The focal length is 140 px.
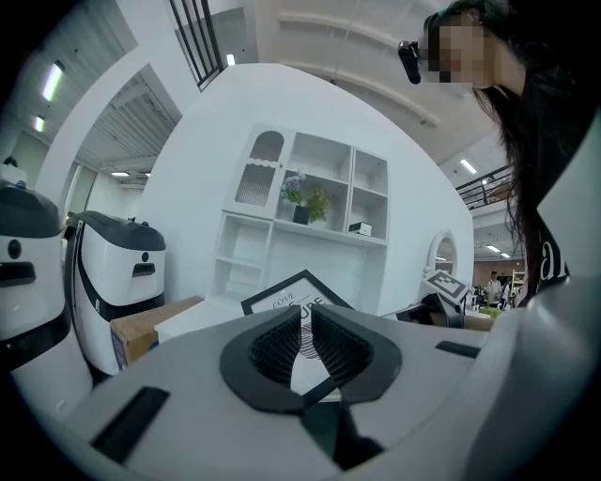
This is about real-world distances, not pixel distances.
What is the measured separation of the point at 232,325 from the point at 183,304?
0.94 m

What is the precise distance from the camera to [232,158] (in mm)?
1022

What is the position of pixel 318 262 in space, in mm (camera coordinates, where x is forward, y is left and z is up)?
(995, -122, -172)

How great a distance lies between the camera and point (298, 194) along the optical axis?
2.543 ft

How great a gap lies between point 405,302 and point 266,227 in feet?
4.34

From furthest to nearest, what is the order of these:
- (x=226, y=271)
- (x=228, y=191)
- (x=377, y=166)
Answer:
(x=377, y=166), (x=226, y=271), (x=228, y=191)

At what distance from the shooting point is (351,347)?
0.213 ft

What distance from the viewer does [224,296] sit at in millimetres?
778

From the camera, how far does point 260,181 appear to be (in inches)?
29.94

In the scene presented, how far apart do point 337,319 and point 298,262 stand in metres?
0.91

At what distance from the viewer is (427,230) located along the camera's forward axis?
3.774ft

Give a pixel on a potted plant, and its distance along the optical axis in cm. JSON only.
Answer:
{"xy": [317, 203], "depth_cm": 90.3}

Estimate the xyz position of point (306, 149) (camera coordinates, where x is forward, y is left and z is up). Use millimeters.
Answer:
(992, -38, 688)

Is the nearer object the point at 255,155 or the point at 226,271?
the point at 255,155

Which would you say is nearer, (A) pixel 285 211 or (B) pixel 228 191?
(B) pixel 228 191

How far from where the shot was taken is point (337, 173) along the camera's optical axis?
1091mm

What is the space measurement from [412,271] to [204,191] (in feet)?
6.25

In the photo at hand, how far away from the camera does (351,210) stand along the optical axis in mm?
1059
